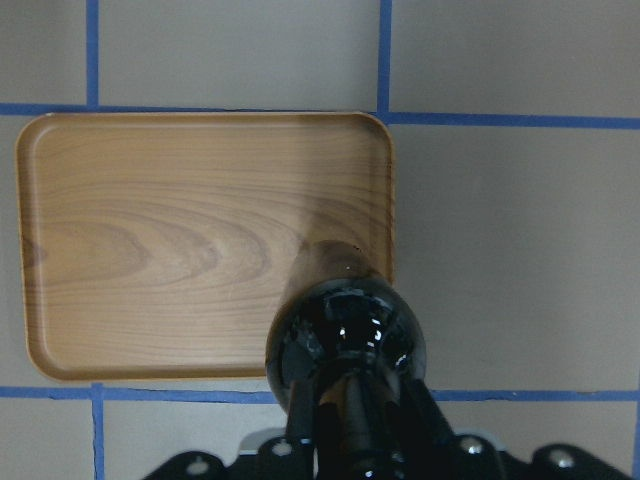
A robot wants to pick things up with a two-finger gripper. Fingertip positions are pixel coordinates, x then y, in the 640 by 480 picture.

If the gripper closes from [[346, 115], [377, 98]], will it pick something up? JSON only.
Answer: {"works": false, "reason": "finger_hits_object"}

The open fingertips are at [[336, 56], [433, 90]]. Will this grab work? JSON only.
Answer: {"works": false, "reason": "misses"}

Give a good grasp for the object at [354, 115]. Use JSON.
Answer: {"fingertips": [[373, 189], [410, 171]]}

